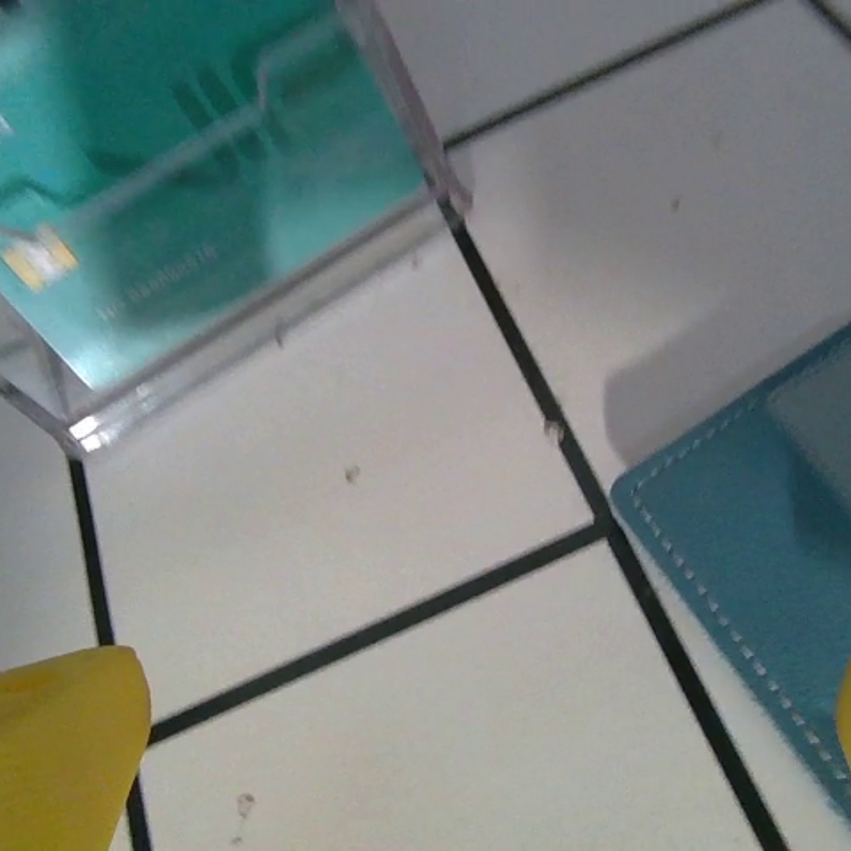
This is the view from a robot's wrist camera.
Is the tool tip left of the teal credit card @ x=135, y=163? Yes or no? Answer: No
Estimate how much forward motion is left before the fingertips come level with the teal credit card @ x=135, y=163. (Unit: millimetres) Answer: About 74 mm, forward only.
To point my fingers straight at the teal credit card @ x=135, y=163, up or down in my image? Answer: Direction: up.
